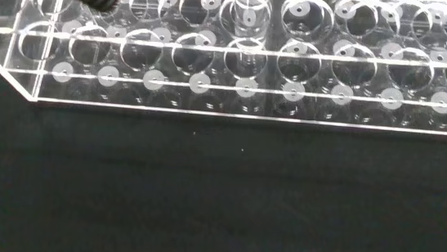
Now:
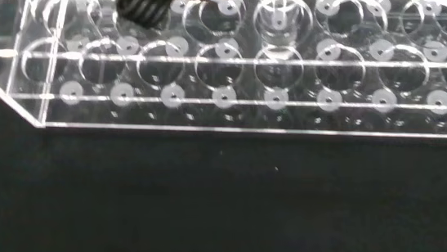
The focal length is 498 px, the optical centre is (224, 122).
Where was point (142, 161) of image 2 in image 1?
[123, 136]
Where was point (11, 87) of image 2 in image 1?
[7, 62]
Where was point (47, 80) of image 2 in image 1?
[42, 59]
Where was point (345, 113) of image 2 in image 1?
[308, 103]
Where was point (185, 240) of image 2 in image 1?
[156, 208]
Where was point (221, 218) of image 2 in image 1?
[190, 190]
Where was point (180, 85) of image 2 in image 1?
[159, 69]
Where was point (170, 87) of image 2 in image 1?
[151, 72]
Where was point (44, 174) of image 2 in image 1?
[34, 143]
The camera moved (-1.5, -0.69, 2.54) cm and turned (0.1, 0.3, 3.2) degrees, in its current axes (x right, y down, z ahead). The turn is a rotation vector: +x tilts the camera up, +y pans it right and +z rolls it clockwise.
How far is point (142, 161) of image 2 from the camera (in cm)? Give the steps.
Match in image 1: (123, 136)
Lens distortion: small
Without the rotation = (123, 136) rotated by (-0.1, -0.3, -3.2) degrees = (121, 143)
Parallax in x = 121 − 142 = -21 px
Pixels from centre = 121 − 224 = -103 px
Depth = (focal length × move right − pixels from centre × move ahead) ÷ parallax = (498 × (-1.5) − (-103) × 2.54) ÷ (-21) = (-747 − (-261.62)) ÷ (-21) = -485.38 ÷ (-21) = 23.1 cm
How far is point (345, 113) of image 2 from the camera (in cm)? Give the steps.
Match in image 1: (308, 103)
Lens distortion: small
Without the rotation = (308, 103) rotated by (-0.1, -0.3, -3.2) degrees = (304, 99)
Parallax in x = 304 − 345 = -41 px
Pixels from centre = 304 − 224 = 80 px
Depth = (focal length × move right − pixels from centre × move ahead) ÷ parallax = (498 × (-1.5) − 80 × 2.54) ÷ (-41) = (-747 − 203.2) ÷ (-41) = -950.2 ÷ (-41) = 23.2 cm
